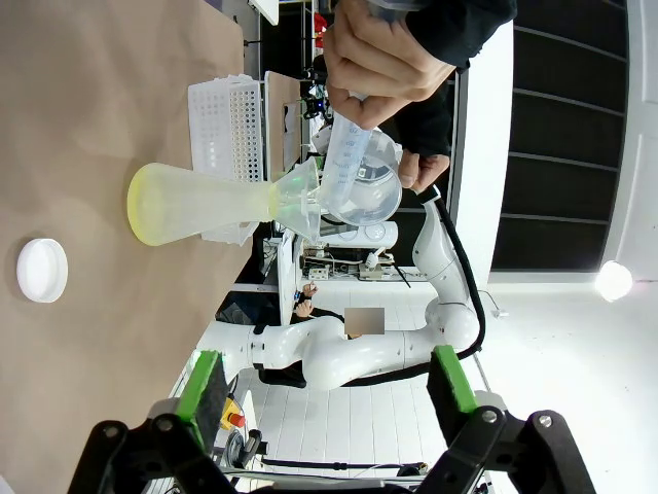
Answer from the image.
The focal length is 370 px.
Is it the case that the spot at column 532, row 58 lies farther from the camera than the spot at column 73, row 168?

Yes

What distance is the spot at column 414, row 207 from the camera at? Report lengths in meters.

Approx. 4.92 meters

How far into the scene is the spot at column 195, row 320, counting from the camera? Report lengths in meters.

Approx. 0.61 meters

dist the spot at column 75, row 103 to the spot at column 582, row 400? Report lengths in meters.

Approx. 4.16 meters

